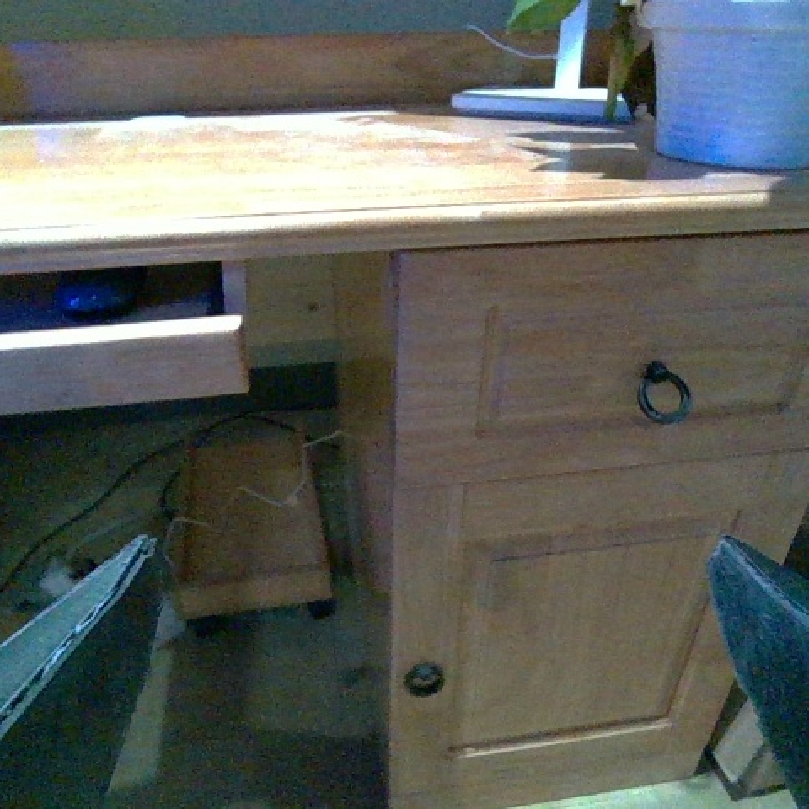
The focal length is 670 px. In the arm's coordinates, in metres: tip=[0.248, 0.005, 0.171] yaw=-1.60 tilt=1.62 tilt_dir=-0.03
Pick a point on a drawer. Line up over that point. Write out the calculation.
Drawer: at (526, 344)
Spot straight below the gripper: (425, 743)
Offset right in the image: about 0.098 m
Offset up in the image: about 0.377 m
Image right, in the arm's axes = (cos(yaw), sin(yaw)) = (cos(-1.60), sin(-1.60)) = (-0.029, -1.000)
Image up, in the arm's axes = (-sin(yaw), cos(yaw)) = (1.000, -0.029)
Move = offset right * image right + offset up * image up = 0.098 * (-0.029, -1.000) + 0.377 * (1.000, -0.029) = (0.374, -0.109) m
Goal = tip + move = (0.248, 0.005) + (0.374, -0.109) = (0.622, -0.104) m
Distance to move = sqrt(0.374^2 + (-0.109)^2) = 0.390 m
Lined up to begin with (within 0.02 m)? 0.390 >= 0.02, so no
